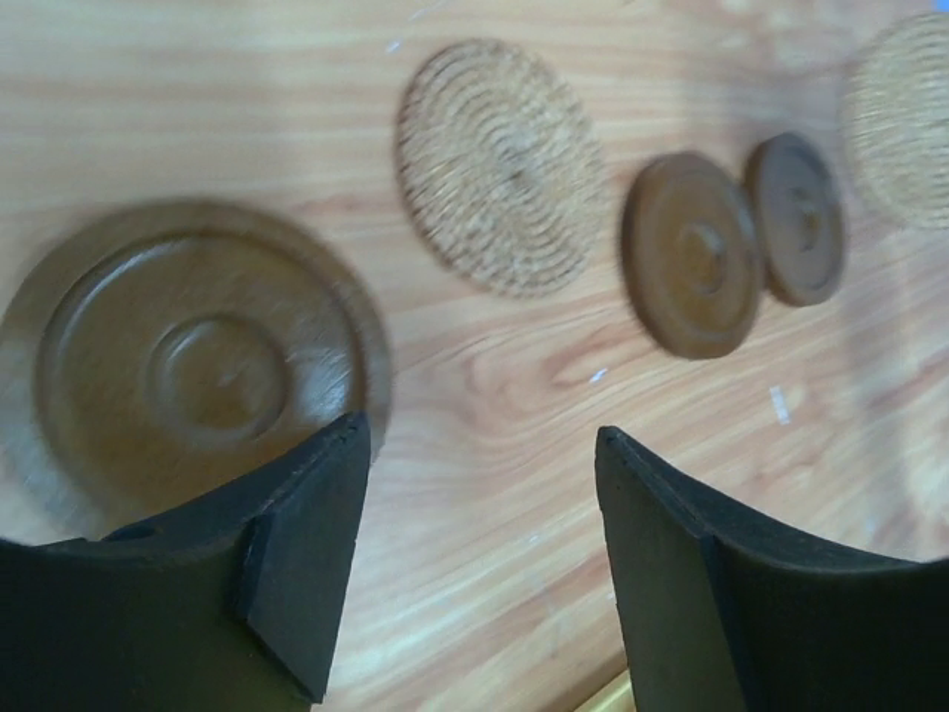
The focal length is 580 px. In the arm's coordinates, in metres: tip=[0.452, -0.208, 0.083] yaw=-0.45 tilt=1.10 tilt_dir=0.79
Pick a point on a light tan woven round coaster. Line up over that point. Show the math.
Light tan woven round coaster: pixel (501, 174)
Going straight down, the gripper lands at: (384, 432)
Offset right in the image ≈ 0.046 m
Offset up in the image ≈ 0.107 m
Image right, in the arm's axes = (cos(yaw), sin(yaw)) = (cos(-0.45), sin(-0.45)) = (0.900, -0.435)
Image up, in the arm's axes = (-sin(yaw), cos(yaw)) = (0.435, 0.900)
Move = offset right × image right + offset up × image up = 0.046 × (0.900, -0.435) + 0.107 × (0.435, 0.900) = (0.088, 0.076) m
Target = tip + move = (0.452, -0.208) + (0.088, 0.076) = (0.540, -0.132) m
Length of the move = √(0.088² + 0.076²) = 0.116 m
Lined up before the move (within 0.02 m)? 0.116 ≥ 0.02, so no
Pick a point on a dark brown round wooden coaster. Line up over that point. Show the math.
Dark brown round wooden coaster: pixel (693, 270)
Going straight down, the gripper lands at: (384, 432)
Offset right in the image ≈ 0.167 m
Offset up in the image ≈ 0.086 m
Image right, in the arm's axes = (cos(yaw), sin(yaw)) = (cos(-0.45), sin(-0.45)) = (0.900, -0.435)
Image up, in the arm's axes = (-sin(yaw), cos(yaw)) = (0.435, 0.900)
Move = offset right × image right + offset up × image up = 0.167 × (0.900, -0.435) + 0.086 × (0.435, 0.900) = (0.188, 0.005) m
Target = tip + move = (0.452, -0.208) + (0.188, 0.005) = (0.640, -0.203) m
Length of the move = √(0.188² + 0.005²) = 0.188 m
Lined up before the move (within 0.02 m)? 0.188 ≥ 0.02, so no
